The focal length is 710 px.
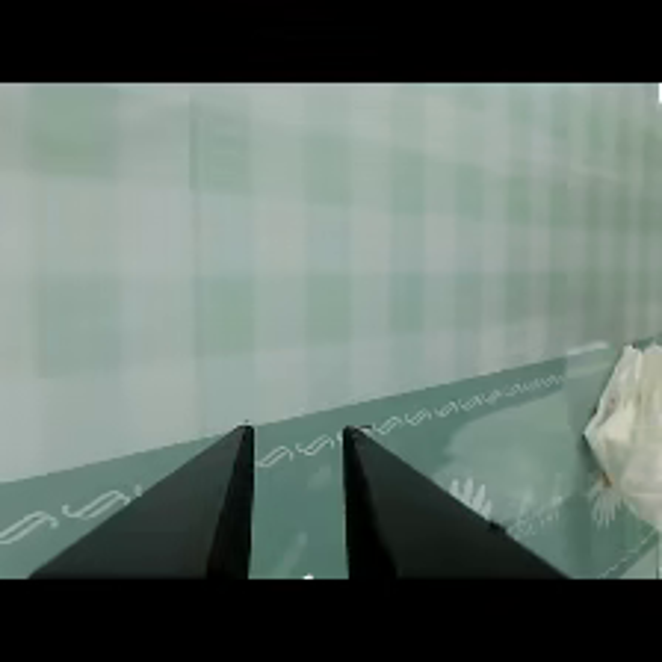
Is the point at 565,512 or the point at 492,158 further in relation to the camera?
the point at 565,512

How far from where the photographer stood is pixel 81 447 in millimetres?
292

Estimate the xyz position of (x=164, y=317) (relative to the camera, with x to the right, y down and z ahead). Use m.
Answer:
(-0.065, -0.011, 0.319)

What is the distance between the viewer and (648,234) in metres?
0.785

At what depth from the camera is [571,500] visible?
664mm

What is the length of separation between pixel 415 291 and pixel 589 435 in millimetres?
326

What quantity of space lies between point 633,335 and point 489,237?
0.331 metres

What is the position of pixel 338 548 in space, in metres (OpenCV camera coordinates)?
(0.018, 0.121, 0.416)

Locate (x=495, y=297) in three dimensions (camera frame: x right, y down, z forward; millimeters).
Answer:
(142, -35, 539)

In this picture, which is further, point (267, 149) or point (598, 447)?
point (598, 447)

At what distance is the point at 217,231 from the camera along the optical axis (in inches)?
13.33

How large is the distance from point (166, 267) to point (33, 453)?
0.321 feet

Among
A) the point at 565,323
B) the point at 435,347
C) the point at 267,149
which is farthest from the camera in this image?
the point at 565,323

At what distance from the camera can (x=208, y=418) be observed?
1.116 ft

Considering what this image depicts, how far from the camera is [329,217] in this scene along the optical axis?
1.302 ft

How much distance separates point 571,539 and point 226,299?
1.574 feet

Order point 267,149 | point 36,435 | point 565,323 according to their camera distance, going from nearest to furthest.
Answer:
1. point 36,435
2. point 267,149
3. point 565,323

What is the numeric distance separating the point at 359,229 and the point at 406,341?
0.275 ft

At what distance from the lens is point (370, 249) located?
425mm

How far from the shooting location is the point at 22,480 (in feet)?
0.897

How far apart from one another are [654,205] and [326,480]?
0.590 metres

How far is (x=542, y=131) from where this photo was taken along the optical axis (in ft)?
1.920

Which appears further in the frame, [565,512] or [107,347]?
[565,512]
